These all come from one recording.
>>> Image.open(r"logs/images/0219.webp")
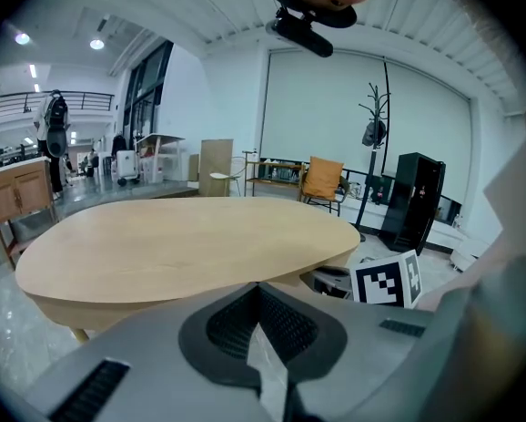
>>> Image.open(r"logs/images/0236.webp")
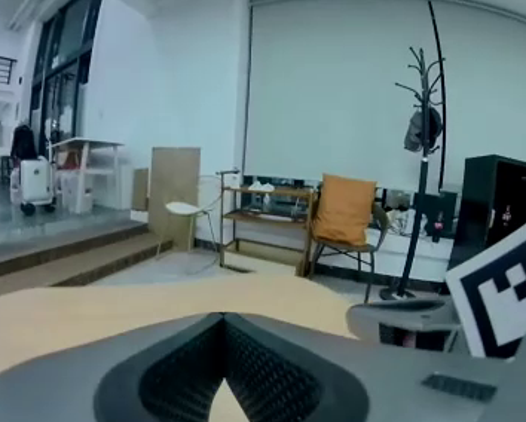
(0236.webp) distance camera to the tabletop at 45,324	32 centimetres
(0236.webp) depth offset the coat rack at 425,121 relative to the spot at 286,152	-71 centimetres
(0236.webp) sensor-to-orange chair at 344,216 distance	158 centimetres
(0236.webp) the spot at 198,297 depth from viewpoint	58 centimetres
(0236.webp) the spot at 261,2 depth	184 centimetres
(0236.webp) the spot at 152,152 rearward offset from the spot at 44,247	101 centimetres
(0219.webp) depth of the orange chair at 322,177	147 centimetres
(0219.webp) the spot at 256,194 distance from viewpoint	203 centimetres
